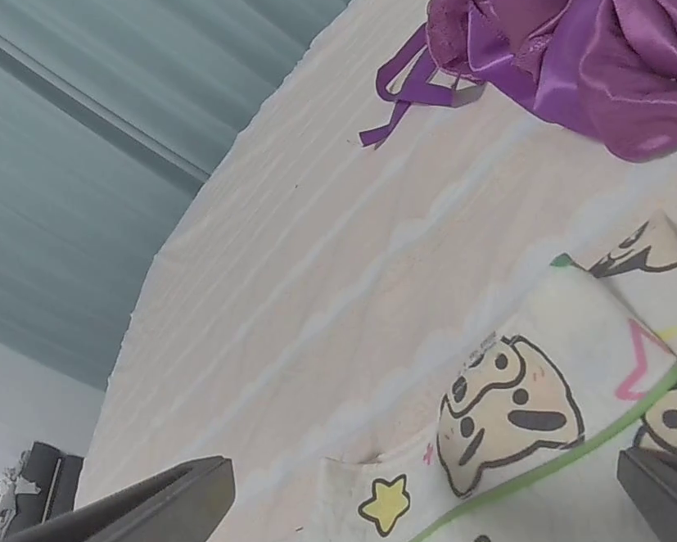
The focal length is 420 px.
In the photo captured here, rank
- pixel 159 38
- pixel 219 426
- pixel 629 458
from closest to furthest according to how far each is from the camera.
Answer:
pixel 629 458
pixel 219 426
pixel 159 38

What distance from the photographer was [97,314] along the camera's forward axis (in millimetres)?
1998

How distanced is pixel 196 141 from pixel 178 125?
0.086 m

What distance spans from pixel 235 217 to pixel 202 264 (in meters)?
0.098

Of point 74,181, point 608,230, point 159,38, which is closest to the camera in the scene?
point 608,230

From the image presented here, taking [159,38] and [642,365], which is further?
[159,38]

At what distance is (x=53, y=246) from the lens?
5.716ft

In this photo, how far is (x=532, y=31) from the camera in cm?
16.1

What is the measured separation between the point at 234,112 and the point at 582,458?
1.542 meters

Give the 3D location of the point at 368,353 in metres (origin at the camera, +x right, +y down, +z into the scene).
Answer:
(0.014, 0.039, 0.201)

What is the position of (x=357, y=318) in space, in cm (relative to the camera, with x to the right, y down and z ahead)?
(1.0, 2.5, 22.3)

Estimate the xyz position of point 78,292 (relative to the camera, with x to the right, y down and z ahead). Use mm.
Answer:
(-1241, 110, 1906)

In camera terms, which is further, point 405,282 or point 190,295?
point 190,295

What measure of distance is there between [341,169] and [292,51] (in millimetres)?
1171

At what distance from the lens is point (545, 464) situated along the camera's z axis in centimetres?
9.9

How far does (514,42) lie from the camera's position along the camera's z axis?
175 millimetres

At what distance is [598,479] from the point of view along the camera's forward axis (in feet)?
0.284

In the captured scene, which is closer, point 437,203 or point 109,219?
point 437,203

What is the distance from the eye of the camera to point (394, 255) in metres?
0.222

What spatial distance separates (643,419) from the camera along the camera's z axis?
81mm

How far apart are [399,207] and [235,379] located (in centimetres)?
18.8

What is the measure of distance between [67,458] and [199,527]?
2.563 m

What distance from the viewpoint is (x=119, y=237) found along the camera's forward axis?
173.9 centimetres
